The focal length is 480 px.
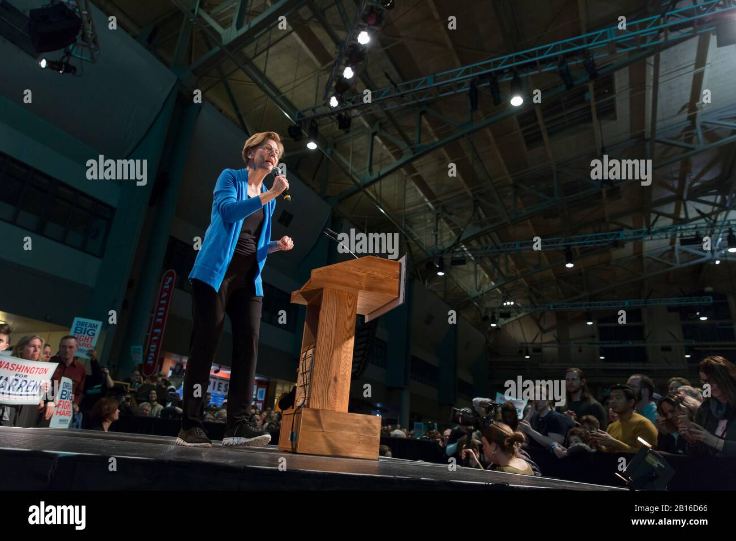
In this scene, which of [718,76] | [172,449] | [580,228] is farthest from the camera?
[580,228]

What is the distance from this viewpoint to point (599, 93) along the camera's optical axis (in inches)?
523

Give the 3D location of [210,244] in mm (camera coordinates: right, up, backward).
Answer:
(-636, 104, -1927)

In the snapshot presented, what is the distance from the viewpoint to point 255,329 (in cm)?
208

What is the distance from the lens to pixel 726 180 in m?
17.8

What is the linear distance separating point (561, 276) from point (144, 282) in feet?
69.8

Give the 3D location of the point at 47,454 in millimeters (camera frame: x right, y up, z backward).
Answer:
(-539, -309, -799)

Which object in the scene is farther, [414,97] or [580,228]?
[580,228]

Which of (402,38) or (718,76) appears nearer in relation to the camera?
(402,38)

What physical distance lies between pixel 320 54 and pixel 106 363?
8.32 m

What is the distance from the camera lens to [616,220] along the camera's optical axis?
20.9 meters

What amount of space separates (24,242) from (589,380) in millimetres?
27791

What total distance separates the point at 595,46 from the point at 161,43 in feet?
31.0

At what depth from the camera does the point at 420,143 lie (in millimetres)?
12867

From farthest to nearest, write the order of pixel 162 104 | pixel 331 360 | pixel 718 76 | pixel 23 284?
pixel 718 76 > pixel 162 104 > pixel 23 284 > pixel 331 360

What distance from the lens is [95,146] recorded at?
32.9 feet

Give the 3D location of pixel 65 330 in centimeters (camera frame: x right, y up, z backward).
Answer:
(-607, -120, -954)

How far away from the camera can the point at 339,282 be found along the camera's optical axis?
2621 millimetres

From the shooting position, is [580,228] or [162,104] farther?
[580,228]

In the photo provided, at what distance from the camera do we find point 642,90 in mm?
13414

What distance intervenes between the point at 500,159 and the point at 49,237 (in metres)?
12.4

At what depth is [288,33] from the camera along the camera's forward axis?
1070cm

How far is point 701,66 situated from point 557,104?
3.63 m
